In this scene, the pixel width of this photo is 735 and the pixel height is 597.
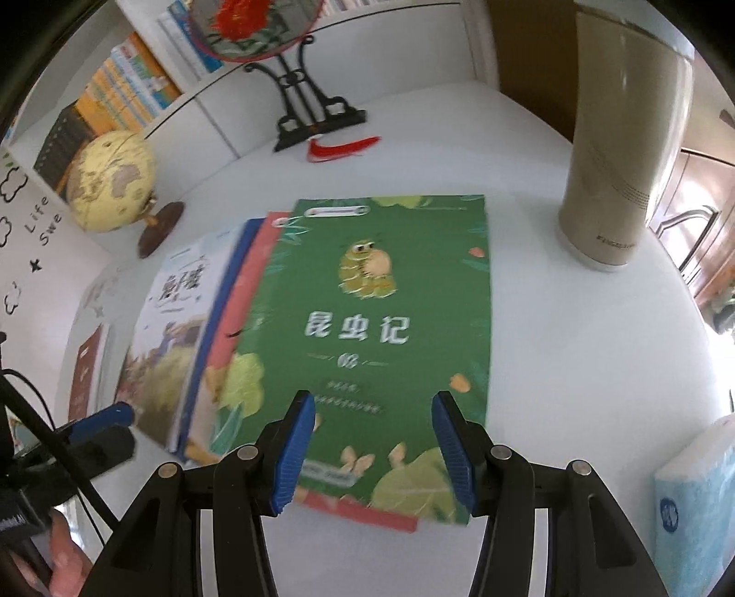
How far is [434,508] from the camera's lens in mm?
116

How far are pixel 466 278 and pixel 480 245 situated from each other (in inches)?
1.17

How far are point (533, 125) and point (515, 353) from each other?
12.05 inches

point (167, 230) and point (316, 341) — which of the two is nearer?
point (316, 341)

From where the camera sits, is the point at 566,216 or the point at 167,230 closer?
the point at 566,216

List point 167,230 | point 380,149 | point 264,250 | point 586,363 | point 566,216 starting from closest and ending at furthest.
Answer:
point 586,363
point 566,216
point 264,250
point 380,149
point 167,230

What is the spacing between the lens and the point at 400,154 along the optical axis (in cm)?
27.4

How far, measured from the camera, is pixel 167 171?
1.346 feet

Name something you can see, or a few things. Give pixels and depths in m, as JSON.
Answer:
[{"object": "white counter", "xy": [573, 358], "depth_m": 0.138}, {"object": "green paperback book", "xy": [381, 331], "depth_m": 0.169}]

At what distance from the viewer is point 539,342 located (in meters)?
0.15

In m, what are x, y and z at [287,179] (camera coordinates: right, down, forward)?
(-0.109, -0.189, 0.322)

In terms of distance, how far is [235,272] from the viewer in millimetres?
223

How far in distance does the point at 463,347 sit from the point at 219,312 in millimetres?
185

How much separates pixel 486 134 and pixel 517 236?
171mm

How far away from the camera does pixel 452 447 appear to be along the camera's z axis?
0.281 ft

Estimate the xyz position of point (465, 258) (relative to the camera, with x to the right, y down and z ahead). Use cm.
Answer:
(6.2, -4.4, 17.5)

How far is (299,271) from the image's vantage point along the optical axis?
0.670 ft

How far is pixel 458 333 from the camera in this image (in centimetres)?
15.5
